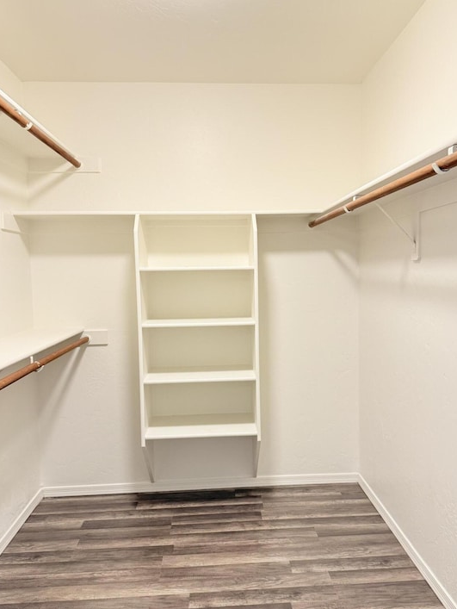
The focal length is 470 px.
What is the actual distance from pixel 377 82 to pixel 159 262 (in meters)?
1.60

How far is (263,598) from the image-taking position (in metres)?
1.94

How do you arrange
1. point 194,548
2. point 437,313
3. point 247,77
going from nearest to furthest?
point 437,313 < point 194,548 < point 247,77

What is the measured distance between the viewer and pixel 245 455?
2.98 m

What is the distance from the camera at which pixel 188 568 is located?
7.15 feet

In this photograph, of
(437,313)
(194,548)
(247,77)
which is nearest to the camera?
(437,313)

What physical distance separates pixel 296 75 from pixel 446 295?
5.35 ft

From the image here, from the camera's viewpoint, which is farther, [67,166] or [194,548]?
[67,166]

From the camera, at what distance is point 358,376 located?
2973 millimetres

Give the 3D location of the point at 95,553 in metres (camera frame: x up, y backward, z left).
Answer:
(-1.23, -2.32, 0.66)

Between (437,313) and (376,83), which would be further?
(376,83)

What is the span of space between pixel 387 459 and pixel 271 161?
6.08ft

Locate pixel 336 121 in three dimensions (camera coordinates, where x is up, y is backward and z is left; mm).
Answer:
(1115, -2902, -660)

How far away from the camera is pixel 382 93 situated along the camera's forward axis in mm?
2552

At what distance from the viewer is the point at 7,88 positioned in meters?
2.61

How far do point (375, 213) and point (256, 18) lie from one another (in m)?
1.14

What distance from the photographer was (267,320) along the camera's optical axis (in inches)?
116

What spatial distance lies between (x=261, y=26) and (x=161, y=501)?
261cm

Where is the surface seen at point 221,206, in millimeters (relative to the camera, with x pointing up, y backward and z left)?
(597, -2903, 40)

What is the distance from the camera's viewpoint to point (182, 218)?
2721 millimetres

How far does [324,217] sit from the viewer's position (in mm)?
2522

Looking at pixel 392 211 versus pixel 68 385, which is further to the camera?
pixel 68 385

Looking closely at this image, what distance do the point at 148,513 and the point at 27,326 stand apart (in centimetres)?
129
